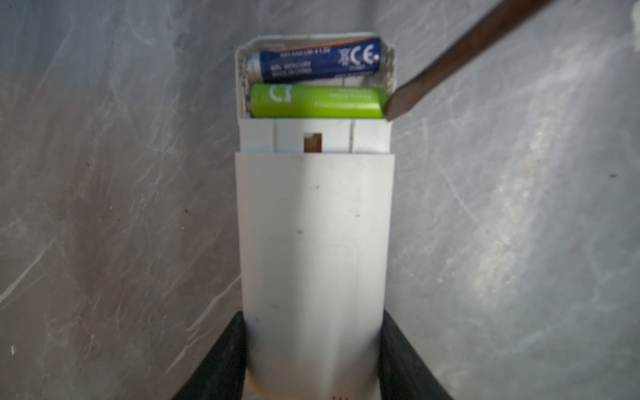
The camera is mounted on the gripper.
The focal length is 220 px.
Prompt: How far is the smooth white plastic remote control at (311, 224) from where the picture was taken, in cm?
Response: Looks like 7.1 cm.

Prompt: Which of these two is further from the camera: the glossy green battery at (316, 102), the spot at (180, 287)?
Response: Probably the spot at (180, 287).

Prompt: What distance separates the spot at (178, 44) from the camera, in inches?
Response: About 4.0 in from the camera.

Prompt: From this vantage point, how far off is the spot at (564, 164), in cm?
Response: Close to 7.1 cm.

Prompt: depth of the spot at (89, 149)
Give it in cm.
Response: Depth: 12.9 cm.

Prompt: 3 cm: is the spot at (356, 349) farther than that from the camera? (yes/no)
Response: Yes

